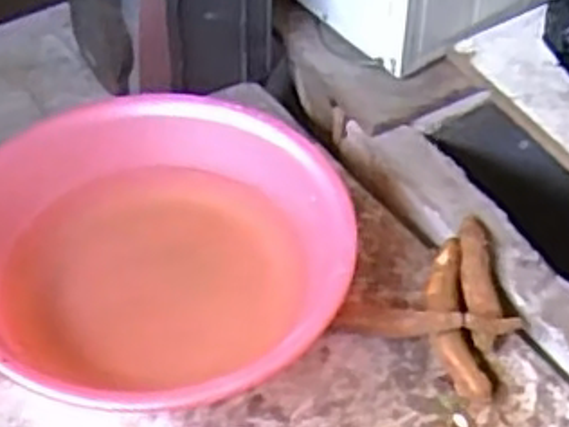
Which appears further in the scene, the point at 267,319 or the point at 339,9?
the point at 339,9

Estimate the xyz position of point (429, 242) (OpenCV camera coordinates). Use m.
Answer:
(0.177, 0.035, 1.268)

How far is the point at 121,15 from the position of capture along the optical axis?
4.188ft

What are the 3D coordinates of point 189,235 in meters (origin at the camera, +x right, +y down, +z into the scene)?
(-0.106, 0.024, 1.183)

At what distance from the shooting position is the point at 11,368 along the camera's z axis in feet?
3.492

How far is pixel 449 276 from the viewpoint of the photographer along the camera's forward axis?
3.761 ft

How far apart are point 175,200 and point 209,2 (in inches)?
11.15

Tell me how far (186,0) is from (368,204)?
0.335m

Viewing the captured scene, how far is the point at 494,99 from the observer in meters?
1.366

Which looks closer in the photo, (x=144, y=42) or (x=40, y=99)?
(x=144, y=42)

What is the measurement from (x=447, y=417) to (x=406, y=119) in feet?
1.448

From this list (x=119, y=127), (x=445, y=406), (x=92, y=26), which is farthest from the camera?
(x=92, y=26)

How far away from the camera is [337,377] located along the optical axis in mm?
1104

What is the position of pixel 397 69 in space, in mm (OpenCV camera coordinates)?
(147, -189, 1364)

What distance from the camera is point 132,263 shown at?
1.162 meters

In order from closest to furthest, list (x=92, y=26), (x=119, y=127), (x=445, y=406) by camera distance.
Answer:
(x=445, y=406)
(x=119, y=127)
(x=92, y=26)

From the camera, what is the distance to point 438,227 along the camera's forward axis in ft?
4.171

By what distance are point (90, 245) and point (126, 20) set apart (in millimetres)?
292

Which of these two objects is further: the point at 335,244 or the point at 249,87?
the point at 249,87

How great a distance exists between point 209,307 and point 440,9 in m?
0.496

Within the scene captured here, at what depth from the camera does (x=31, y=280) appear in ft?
3.688

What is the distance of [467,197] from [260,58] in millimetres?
351

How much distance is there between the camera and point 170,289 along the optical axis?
1161mm
